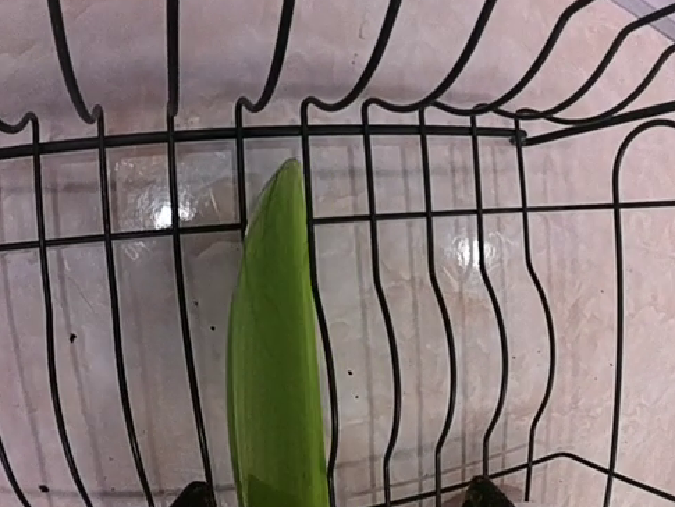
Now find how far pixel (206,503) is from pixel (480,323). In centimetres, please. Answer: 18.8 centimetres
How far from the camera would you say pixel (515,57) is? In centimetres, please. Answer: 25.0 centimetres
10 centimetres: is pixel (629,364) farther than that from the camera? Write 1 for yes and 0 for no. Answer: 1
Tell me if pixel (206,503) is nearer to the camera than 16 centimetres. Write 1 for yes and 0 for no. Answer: 1
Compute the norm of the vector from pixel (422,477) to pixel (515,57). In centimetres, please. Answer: 23.4 centimetres
